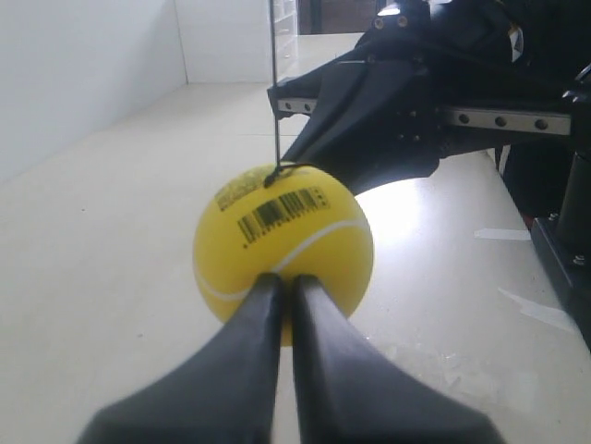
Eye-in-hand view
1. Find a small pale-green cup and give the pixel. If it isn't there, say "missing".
missing
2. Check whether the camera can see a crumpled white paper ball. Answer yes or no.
no
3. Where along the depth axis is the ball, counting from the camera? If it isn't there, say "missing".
0.127 m
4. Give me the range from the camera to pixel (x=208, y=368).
0.070 m
